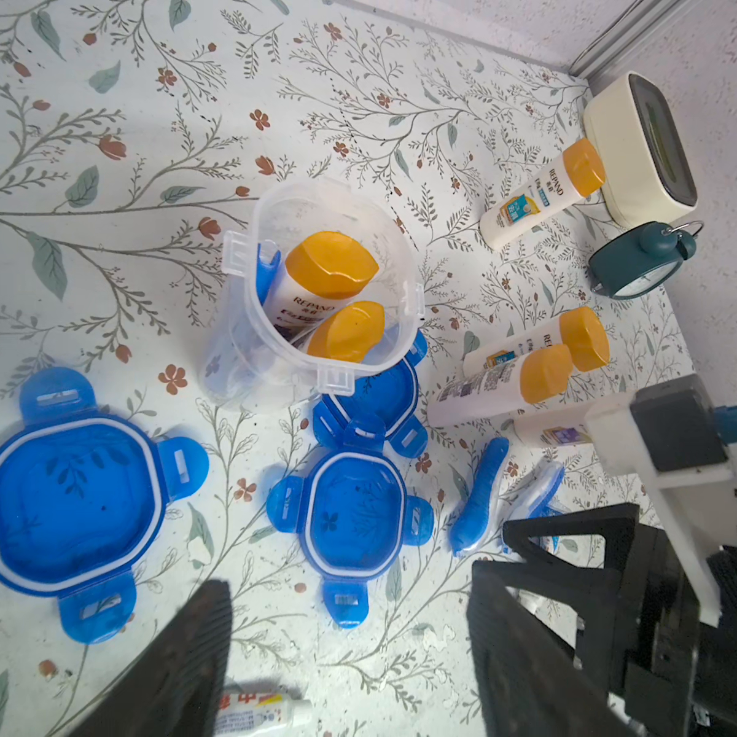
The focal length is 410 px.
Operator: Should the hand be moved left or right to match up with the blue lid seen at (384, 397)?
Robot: Right.
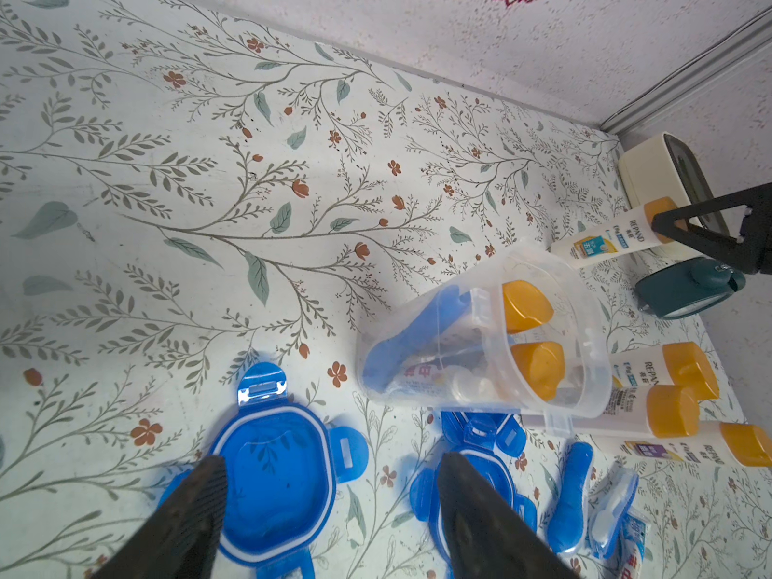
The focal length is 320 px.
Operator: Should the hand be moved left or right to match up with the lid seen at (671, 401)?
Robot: Right.
